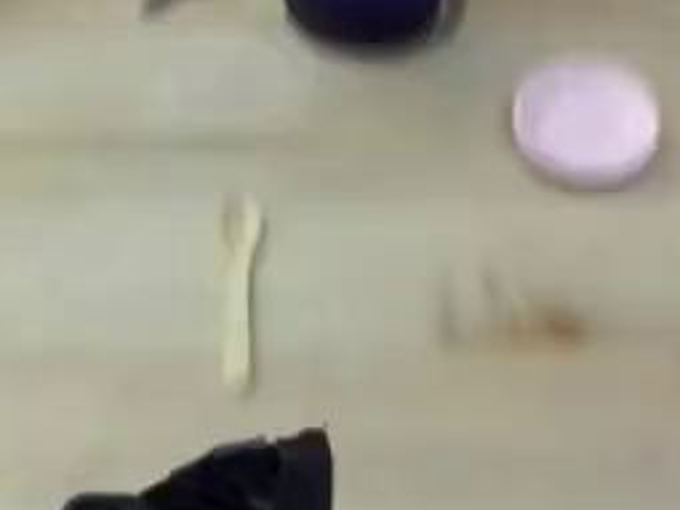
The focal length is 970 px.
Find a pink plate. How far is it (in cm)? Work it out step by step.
Location: (588, 116)
Edges: (513, 124), (657, 124)
Apparent span = 657 - 513 = 144 px
True span ≈ 7.8 cm
Depth = focal length * true span / apparent span = 970 * 7.8 / 144 = 52.5 cm
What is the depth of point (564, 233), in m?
0.510
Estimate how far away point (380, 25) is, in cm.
53.3
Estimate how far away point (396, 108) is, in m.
0.546
